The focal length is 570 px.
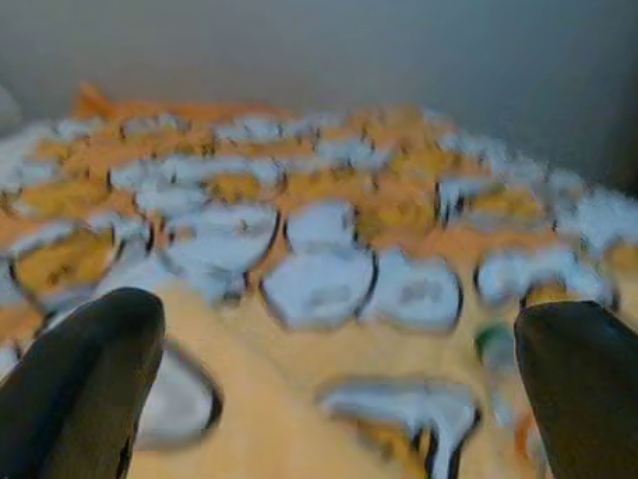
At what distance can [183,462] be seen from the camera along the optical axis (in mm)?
240

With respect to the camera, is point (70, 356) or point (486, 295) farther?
point (486, 295)

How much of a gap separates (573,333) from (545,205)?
0.652 m

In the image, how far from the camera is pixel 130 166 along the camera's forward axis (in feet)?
2.813

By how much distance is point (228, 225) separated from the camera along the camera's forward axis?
2.115 feet

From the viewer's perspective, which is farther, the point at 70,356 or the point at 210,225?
the point at 210,225

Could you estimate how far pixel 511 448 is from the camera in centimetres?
32.2

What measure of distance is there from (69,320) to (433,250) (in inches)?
19.95

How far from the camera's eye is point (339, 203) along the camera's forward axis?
0.714 meters

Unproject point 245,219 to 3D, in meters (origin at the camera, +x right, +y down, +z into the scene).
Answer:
(-0.086, -0.022, 0.659)

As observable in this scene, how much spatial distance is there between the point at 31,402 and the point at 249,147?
3.039 ft

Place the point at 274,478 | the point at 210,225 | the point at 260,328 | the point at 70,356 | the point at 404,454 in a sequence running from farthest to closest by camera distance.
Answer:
the point at 210,225 > the point at 260,328 > the point at 404,454 > the point at 274,478 > the point at 70,356

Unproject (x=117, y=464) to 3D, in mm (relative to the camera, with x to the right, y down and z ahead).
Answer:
(-29, 33, 80)

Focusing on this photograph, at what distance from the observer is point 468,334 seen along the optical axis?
427mm

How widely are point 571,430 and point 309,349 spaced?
1.089ft

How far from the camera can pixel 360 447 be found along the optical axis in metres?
0.240

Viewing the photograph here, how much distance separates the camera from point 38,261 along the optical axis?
558 mm

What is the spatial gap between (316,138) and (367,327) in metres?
0.648

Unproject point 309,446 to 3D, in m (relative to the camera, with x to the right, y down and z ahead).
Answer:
(-0.004, 0.089, 0.239)

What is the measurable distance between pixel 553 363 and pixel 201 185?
72.7cm

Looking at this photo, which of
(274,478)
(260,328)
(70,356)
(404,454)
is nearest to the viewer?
(70,356)

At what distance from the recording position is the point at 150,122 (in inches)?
43.99

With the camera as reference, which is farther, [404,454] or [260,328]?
[260,328]
